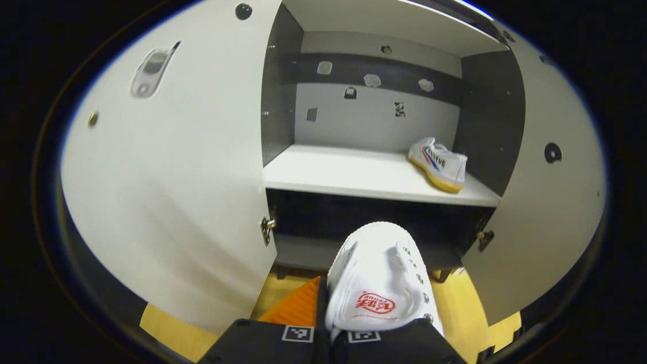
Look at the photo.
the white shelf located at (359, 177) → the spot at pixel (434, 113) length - 367 millimetres.
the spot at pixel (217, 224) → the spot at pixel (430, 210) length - 593 millimetres.
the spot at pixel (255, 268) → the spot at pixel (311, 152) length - 325 millimetres.
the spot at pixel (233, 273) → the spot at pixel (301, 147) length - 388 millimetres.
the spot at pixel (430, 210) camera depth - 525 millimetres.
